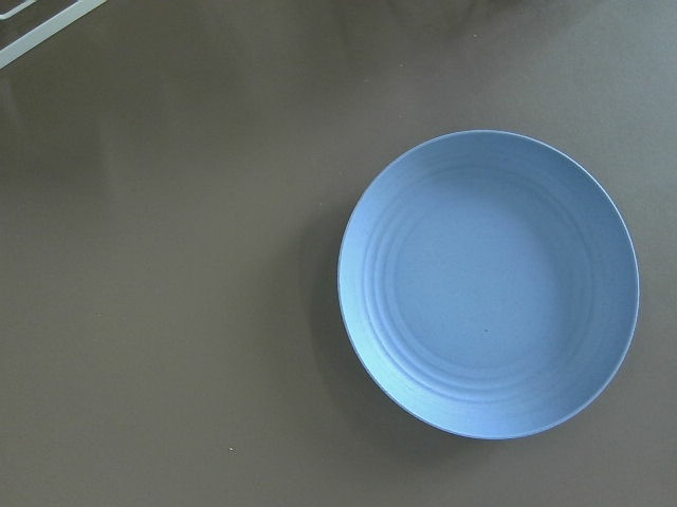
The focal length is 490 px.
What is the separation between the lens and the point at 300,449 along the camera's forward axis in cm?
36.0

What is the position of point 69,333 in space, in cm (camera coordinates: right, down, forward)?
(-19.7, 5.6, 35.8)

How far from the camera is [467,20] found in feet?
1.34

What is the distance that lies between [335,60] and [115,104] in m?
0.18

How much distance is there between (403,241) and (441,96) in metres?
0.13

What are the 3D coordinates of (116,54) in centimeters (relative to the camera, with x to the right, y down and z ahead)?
(-17.4, -15.9, 38.5)

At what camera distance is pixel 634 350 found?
1.275ft

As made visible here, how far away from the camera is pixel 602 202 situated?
37.5cm

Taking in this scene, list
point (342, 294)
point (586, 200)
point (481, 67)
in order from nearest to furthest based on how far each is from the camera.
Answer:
1. point (342, 294)
2. point (586, 200)
3. point (481, 67)

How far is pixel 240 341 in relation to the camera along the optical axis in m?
0.37

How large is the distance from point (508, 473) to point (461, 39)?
347 mm

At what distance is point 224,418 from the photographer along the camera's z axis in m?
0.36

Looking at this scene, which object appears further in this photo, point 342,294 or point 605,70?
point 605,70

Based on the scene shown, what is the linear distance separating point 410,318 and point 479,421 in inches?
3.48

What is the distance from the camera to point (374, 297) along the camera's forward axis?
0.37m

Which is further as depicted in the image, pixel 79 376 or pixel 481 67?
pixel 481 67

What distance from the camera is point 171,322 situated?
364 mm

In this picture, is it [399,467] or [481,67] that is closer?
[399,467]

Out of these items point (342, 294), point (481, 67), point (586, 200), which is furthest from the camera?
point (481, 67)

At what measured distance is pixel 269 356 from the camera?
367mm

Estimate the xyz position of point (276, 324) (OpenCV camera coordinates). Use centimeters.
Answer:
(-4.7, 5.2, 37.0)

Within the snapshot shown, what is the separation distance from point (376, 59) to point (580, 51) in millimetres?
174

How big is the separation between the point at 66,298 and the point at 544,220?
0.37 meters
